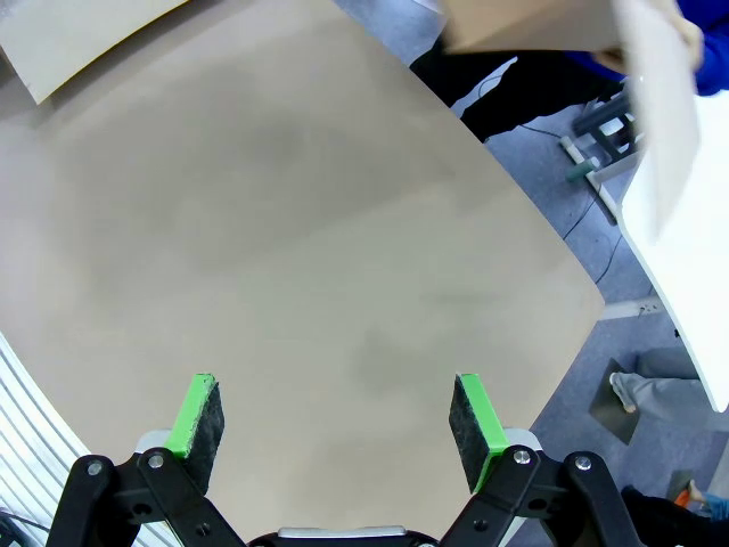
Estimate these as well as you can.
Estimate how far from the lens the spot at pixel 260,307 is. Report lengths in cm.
40.7 centimetres
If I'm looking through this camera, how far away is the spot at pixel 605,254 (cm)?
171.4 centimetres
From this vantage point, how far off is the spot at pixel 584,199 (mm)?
1734 millimetres
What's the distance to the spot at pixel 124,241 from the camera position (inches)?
14.9 inches
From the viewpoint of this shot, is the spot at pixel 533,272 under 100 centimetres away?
Yes
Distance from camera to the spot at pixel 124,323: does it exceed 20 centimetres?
Yes
